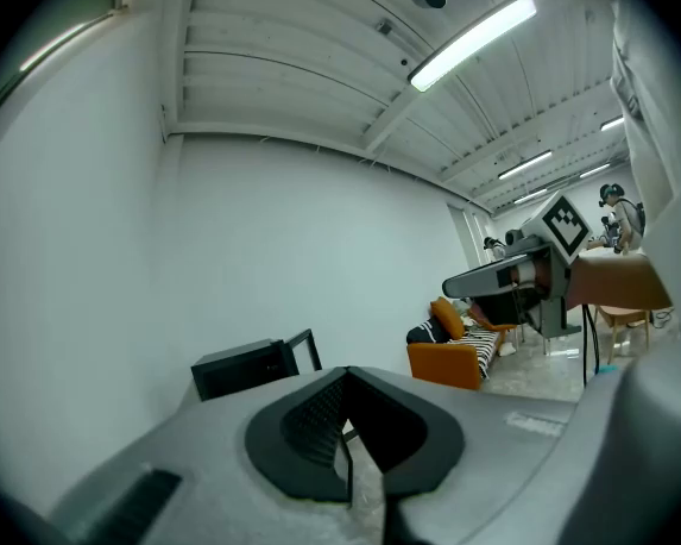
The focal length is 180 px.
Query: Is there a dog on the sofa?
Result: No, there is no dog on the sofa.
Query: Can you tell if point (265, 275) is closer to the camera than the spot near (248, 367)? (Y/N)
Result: N
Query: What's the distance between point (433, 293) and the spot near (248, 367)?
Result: Best guess: 2.094 m.
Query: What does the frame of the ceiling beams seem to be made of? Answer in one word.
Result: Metal
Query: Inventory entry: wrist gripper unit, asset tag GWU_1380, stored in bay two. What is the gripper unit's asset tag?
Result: The gripper unit's asset tag is GWU_1380.
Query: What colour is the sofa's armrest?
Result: Orange.
